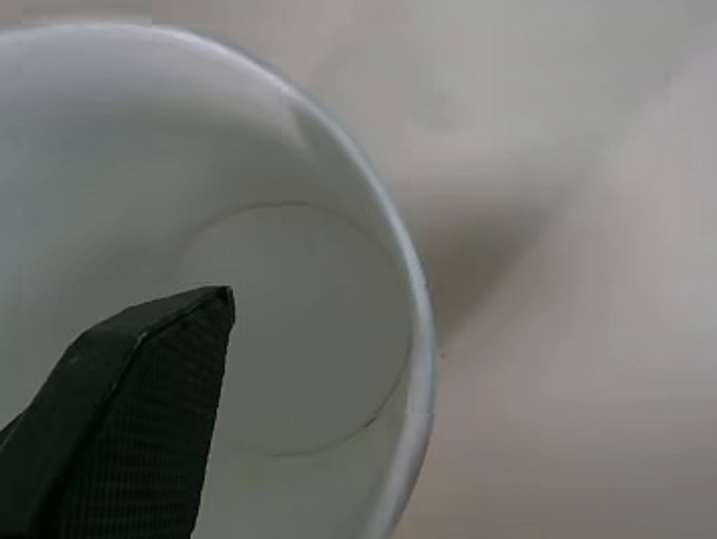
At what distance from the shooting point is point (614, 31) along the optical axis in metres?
0.161

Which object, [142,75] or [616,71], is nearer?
[142,75]

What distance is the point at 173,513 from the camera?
81 mm

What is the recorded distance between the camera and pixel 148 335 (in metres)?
0.077

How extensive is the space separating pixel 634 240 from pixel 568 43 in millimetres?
43

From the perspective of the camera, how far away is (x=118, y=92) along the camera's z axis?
9.6cm

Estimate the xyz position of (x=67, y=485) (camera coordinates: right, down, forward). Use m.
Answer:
(-0.022, 0.016, 0.062)

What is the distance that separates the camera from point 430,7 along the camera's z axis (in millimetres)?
169

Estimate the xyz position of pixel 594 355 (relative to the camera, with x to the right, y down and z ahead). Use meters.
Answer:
(0.047, 0.017, 0.157)

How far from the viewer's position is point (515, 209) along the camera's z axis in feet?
0.536

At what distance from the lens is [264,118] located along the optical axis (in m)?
0.106

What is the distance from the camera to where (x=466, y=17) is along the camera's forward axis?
0.167 meters

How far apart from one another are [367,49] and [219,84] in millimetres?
80

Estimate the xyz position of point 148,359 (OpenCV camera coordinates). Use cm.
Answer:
(-1.9, 0.8, 7.6)

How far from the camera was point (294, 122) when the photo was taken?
106 mm

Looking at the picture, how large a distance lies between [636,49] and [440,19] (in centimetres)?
4.1

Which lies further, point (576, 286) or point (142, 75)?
point (576, 286)

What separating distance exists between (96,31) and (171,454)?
0.047 meters

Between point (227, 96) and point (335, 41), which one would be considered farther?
point (335, 41)

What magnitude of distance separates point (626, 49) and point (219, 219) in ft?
0.293
